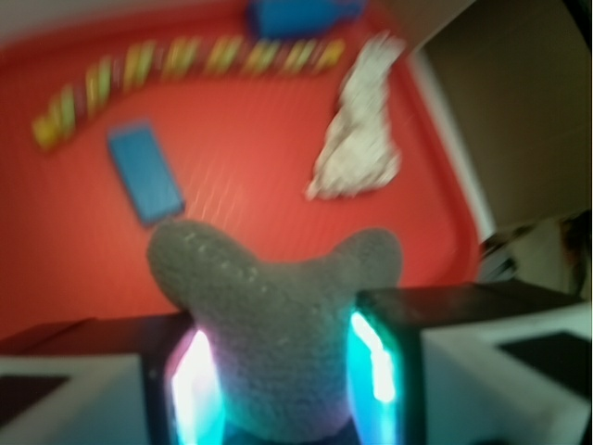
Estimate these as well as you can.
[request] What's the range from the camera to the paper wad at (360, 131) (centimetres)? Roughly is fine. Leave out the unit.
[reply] 22
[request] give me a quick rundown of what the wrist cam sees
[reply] A fuzzy gray object sits between the gripper's two fingers, with pinkish and cyan light glowing along their inner edges. Behind it is a red surface with a raised rim holding a crumpled white piece, a twisted striped stick and a couple of blue items. Brown cardboard-like material shows at the upper right.
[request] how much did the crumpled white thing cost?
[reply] Can't tell from a photo.
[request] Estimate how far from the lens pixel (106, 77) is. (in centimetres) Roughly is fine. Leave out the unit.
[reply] 18
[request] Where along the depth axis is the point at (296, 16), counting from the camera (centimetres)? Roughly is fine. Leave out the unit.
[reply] 21
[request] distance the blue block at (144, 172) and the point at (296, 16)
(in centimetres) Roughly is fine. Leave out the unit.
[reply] 16
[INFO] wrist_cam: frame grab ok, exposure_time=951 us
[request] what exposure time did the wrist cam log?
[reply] It logged an exposure time of 951 us.
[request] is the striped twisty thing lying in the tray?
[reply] Yes, the twisted striped piece is lying in the red tray.
